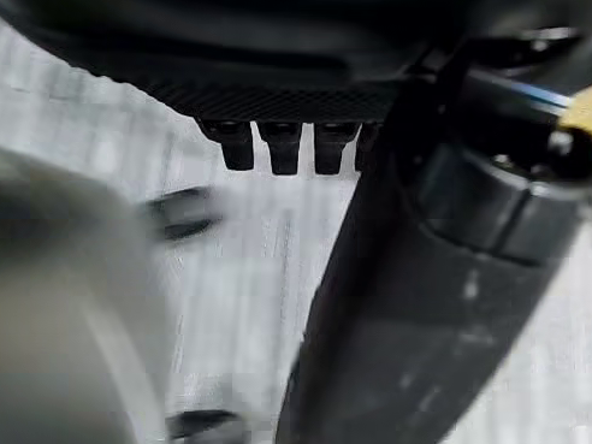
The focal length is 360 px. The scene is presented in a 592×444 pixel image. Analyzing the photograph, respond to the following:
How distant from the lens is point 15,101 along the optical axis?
0.596 meters

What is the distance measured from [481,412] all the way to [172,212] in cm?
69.3

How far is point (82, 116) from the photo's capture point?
614mm

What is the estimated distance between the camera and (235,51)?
0.054 meters

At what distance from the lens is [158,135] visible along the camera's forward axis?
0.634 meters

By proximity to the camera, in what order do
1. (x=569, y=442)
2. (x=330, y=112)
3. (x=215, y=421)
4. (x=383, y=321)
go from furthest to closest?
(x=569, y=442)
(x=215, y=421)
(x=330, y=112)
(x=383, y=321)

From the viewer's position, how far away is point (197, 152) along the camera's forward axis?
2.116ft

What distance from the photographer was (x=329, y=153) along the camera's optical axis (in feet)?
0.523

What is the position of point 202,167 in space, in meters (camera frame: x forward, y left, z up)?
(0.643, 0.161, 0.094)

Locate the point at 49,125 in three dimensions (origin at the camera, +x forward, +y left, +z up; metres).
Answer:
(0.600, 0.390, 0.153)

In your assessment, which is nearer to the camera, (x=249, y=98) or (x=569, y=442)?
(x=249, y=98)

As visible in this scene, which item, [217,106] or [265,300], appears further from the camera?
[265,300]

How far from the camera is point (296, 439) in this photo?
0.267 feet

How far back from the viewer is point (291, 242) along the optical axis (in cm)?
65.6

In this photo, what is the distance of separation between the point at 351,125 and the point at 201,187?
1.767 ft

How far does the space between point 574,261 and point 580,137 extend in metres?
1.002

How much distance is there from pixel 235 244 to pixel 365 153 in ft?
1.722

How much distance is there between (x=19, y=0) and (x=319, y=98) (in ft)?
0.156

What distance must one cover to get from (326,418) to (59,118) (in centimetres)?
68.8

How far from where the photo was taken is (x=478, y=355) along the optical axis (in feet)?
0.183

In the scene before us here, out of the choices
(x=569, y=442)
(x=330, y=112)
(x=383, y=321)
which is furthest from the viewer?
(x=569, y=442)

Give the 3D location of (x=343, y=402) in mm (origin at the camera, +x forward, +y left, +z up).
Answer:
(69, -9, -34)

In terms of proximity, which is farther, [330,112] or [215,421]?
[215,421]
